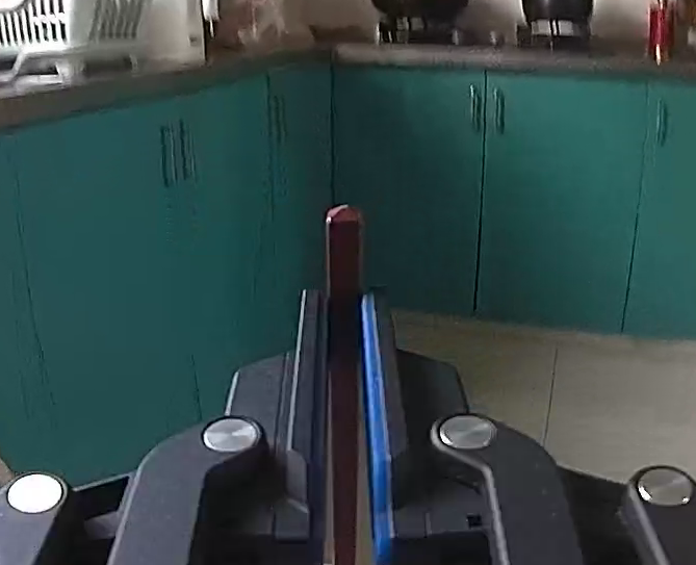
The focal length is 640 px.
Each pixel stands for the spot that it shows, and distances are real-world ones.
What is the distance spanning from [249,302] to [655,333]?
113.0 centimetres

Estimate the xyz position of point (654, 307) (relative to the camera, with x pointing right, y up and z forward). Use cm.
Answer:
(85.6, -10.1, 166.7)

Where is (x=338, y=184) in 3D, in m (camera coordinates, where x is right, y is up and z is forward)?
(-0.027, 0.281, 1.835)

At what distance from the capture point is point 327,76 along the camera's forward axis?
169.2 centimetres

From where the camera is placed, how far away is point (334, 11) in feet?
6.98

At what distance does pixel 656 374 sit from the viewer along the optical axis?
5.210 ft

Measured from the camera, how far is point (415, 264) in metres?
1.85

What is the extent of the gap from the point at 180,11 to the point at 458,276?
1062mm

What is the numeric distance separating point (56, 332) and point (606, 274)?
138.5 centimetres

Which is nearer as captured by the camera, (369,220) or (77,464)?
(77,464)

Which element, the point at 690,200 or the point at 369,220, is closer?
the point at 690,200

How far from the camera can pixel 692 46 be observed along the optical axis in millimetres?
1732

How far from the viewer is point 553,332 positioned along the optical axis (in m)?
1.81

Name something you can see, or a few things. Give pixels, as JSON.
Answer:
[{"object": "dark red chopstick", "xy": [342, 410]}]

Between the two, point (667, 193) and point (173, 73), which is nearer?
point (173, 73)

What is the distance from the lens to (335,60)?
1.69 metres

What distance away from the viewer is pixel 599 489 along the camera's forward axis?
0.08 metres

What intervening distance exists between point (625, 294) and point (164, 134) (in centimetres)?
128.8
